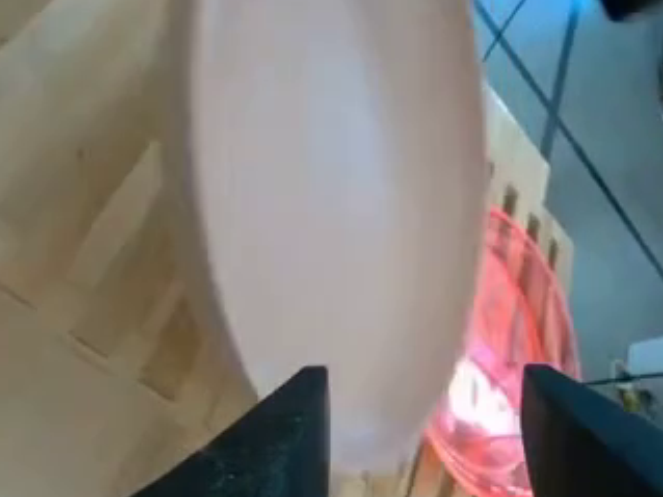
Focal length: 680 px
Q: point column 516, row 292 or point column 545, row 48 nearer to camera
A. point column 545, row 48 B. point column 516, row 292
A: B
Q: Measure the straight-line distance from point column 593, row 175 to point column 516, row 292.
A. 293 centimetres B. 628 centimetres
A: A
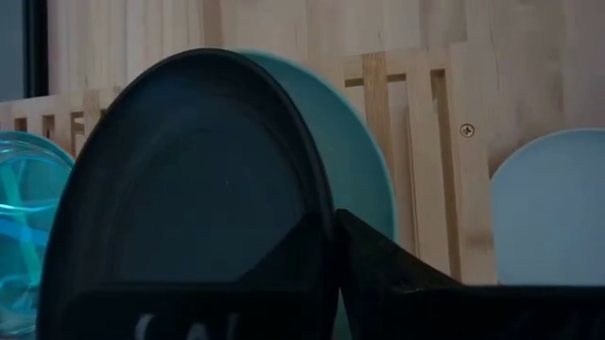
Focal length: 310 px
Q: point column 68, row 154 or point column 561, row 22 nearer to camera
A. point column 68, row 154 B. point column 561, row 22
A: A
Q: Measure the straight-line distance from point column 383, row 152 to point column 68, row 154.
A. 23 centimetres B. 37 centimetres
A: A
